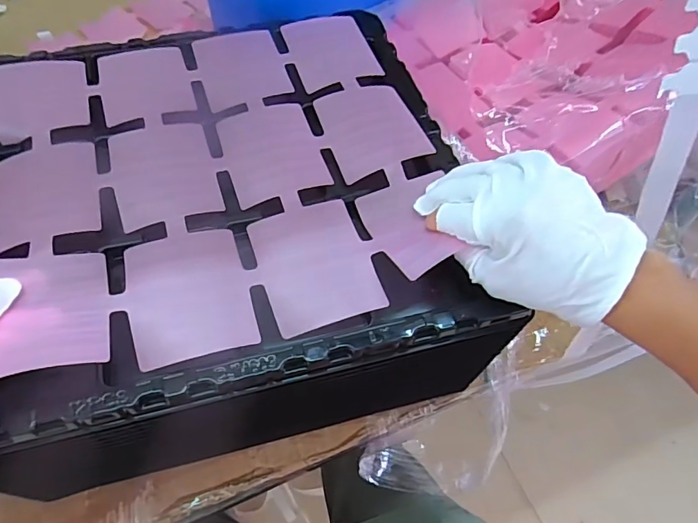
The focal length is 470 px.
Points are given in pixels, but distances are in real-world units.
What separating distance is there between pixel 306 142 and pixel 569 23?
0.382 meters

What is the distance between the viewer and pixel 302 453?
394mm

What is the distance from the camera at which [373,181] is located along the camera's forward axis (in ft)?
1.143

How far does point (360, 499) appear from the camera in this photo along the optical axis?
58.4 cm

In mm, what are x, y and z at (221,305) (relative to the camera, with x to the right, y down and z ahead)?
(-79, 27, 286)

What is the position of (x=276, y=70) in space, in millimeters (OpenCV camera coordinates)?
(-63, -165, 409)

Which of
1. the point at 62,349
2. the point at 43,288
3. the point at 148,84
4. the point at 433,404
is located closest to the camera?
the point at 62,349

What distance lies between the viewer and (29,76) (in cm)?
37.7

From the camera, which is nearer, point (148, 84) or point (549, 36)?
point (148, 84)

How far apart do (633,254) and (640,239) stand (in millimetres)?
16

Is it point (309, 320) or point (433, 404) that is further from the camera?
point (433, 404)

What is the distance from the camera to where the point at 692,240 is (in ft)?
1.619

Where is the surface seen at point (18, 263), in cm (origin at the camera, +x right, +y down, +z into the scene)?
(-20.1, 0.1, 27.3)

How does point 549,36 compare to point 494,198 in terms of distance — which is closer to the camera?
point 494,198

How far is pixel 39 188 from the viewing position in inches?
12.44

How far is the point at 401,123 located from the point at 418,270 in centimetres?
14.0

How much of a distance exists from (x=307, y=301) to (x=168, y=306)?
0.279 feet

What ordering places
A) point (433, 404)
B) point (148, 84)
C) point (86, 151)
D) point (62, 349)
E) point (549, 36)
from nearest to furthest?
point (62, 349), point (86, 151), point (148, 84), point (433, 404), point (549, 36)

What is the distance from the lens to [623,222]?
271 millimetres

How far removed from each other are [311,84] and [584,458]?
1089 millimetres

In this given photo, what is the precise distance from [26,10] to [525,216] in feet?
2.748

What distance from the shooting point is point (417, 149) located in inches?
14.14

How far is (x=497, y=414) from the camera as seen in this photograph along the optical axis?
0.460 metres
